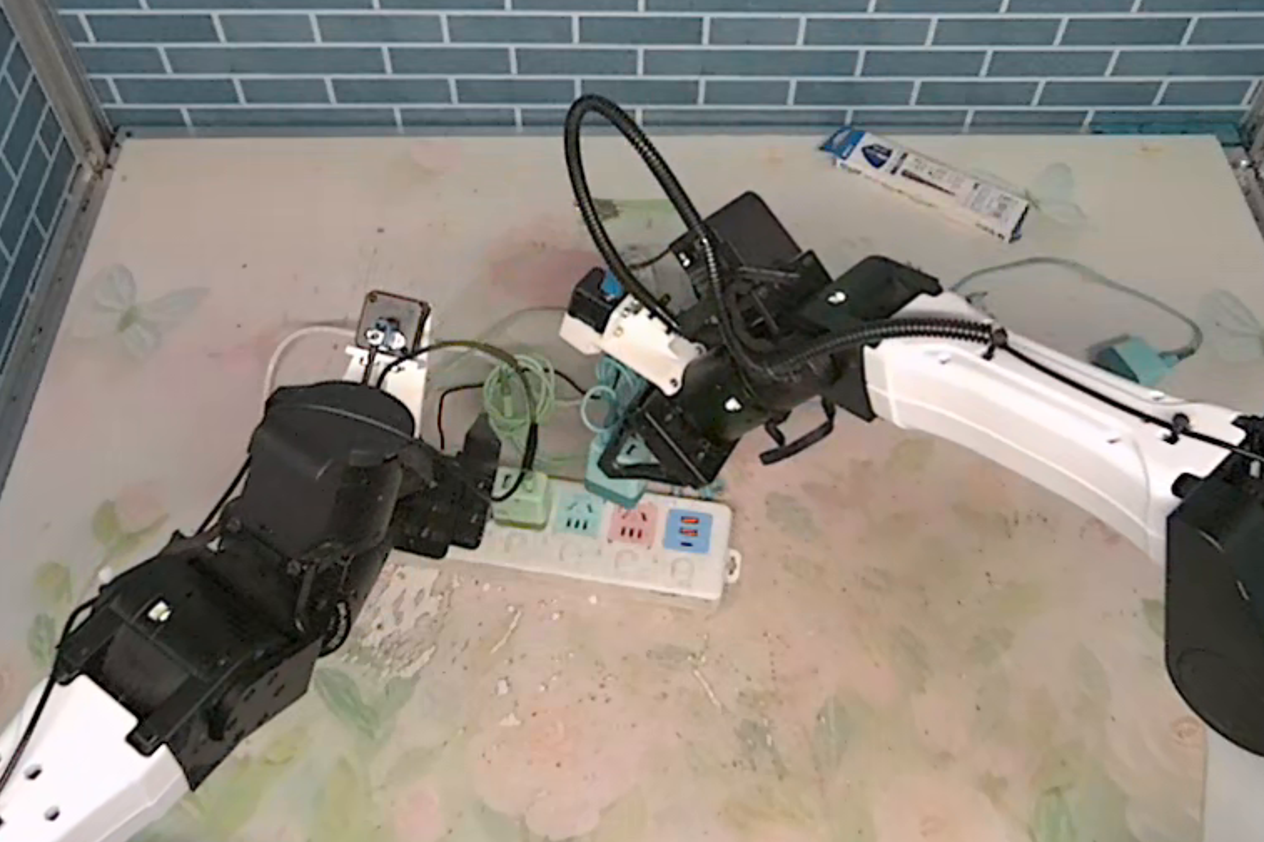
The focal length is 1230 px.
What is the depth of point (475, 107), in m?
1.26
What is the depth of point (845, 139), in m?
1.23
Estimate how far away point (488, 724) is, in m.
0.87
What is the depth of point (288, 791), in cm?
84.0
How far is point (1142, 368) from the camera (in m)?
1.04
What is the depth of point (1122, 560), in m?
0.94
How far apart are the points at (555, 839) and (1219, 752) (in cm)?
43.8
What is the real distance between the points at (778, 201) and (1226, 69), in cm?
47.1
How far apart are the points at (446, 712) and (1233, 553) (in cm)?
57.7
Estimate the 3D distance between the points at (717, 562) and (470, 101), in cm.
56.1
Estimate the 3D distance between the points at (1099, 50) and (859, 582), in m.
0.60
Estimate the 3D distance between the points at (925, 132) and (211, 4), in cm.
71.9
